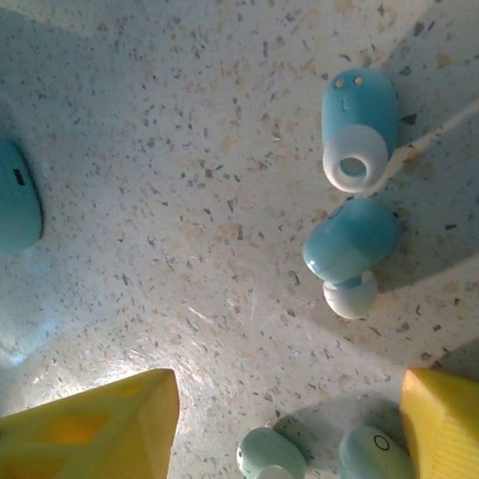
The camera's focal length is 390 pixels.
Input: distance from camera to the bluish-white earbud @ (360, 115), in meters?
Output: 0.073 meters.
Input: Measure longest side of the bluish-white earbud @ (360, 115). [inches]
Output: 1.0 inches.
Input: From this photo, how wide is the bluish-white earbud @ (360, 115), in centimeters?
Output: 1.5 centimeters.
